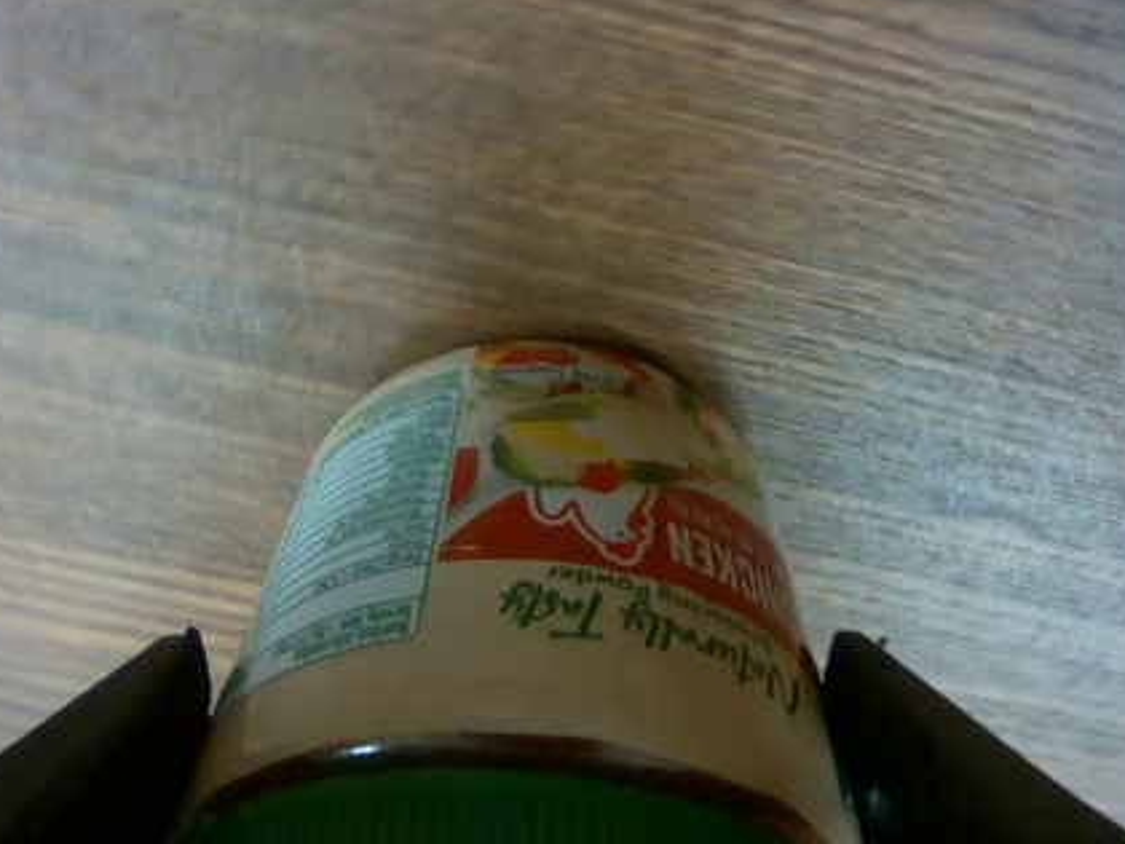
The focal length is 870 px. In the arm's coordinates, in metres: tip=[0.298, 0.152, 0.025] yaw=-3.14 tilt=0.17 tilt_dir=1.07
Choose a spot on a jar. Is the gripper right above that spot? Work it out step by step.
Jar: at (526, 673)
Spot straight below the gripper: (530, 456)
Gap right in the image ≈ 0.003 m
Gap up in the image ≈ 0.023 m (measured in the arm's xy plane; from this camera angle, the point appears below the landing spot)
Image right, in the arm's axes = (cos(yaw), sin(yaw)) = (cos(-3.14), sin(-3.14)) = (-1.000, -0.002)
Image up, in the arm's axes = (-sin(yaw), cos(yaw)) = (0.002, -1.000)
Move = gap right × image right + gap up × image up = 0.003 × (-1.000, -0.002) + 0.023 × (0.002, -1.000) = (-0.003, -0.023) m
Goal = tip + move = (0.298, 0.152) + (-0.003, -0.023) = (0.295, 0.129) m
Distance to move = √((-0.003)² + (-0.023)²) = 0.023 m
Lined up (within 0.02 m)? 0.023 ≥ 0.02, so no
